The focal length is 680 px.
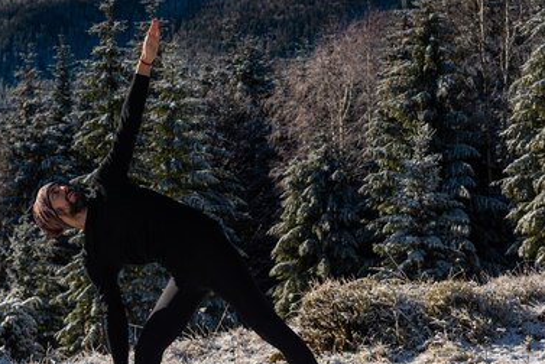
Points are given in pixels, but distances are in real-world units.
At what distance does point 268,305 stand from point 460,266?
1546cm

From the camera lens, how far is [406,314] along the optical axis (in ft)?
18.1

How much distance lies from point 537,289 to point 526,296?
0.75 feet

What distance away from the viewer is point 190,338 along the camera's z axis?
6378mm

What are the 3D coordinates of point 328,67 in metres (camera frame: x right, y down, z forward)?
(2.66, -5.43, 32.03)

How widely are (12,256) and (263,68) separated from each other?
23.8 m

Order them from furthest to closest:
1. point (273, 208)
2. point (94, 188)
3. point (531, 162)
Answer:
point (273, 208) → point (531, 162) → point (94, 188)

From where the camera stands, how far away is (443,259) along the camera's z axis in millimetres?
19225

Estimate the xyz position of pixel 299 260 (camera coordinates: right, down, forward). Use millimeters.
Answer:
(970, 2790, 24084)

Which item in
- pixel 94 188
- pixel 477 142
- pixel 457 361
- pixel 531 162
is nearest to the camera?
pixel 94 188

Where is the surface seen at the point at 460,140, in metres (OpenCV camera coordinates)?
(6.75, -1.48, 24.49)

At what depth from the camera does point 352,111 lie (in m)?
32.0

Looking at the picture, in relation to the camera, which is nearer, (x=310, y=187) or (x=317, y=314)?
(x=317, y=314)

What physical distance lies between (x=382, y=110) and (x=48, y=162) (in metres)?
14.1

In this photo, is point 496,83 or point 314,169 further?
point 496,83

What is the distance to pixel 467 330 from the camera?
530 centimetres

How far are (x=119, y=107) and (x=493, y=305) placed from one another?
17.9 m

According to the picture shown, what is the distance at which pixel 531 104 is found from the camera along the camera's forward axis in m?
21.2

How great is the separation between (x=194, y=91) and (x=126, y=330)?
19.9m

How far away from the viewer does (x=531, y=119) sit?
21869mm

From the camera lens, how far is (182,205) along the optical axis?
3.63 meters

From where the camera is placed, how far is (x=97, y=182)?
3.72 meters

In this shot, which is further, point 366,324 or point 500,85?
point 500,85
